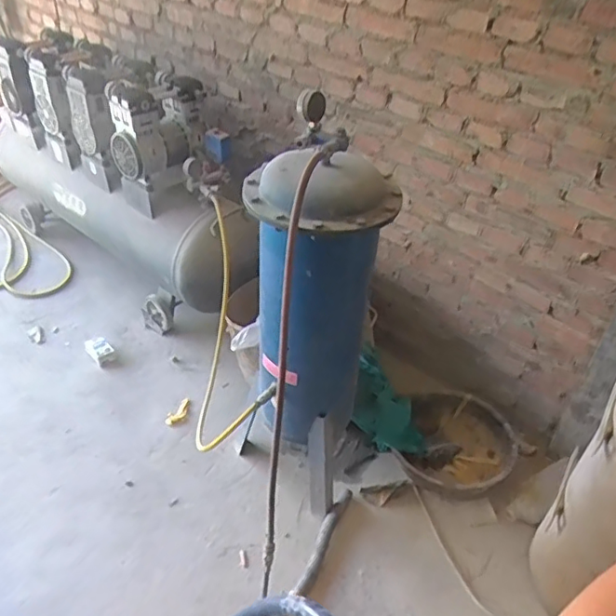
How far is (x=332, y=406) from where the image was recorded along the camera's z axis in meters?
1.45

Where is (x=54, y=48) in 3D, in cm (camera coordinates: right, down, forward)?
(-94.0, -96.0, 212.7)

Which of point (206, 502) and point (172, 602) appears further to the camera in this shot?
point (206, 502)

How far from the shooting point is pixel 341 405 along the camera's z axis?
149.2cm

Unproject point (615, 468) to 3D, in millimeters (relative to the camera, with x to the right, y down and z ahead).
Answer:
(591, 308, 1103)

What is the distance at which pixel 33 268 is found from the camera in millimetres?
2337

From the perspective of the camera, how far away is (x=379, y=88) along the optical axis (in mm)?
1570

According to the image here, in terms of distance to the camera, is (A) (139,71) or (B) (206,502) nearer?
(B) (206,502)

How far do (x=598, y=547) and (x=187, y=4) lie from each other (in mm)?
1906

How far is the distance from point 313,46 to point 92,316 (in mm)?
1213

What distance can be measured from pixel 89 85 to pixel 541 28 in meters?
1.32

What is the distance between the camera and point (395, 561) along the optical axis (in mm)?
1430

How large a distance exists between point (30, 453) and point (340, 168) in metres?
1.23

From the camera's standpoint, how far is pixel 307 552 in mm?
1444

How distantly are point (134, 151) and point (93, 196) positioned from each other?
39.9cm

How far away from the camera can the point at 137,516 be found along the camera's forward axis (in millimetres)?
1515

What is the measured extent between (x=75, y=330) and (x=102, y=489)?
683mm

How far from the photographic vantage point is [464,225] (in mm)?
1609

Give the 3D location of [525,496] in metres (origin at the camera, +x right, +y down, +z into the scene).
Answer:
(0.589, 0.511, 1.557)

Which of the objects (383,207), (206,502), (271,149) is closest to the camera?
(383,207)

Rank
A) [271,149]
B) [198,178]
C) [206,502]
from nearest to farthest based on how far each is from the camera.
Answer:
[206,502] < [198,178] < [271,149]

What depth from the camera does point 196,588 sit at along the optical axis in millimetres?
1376
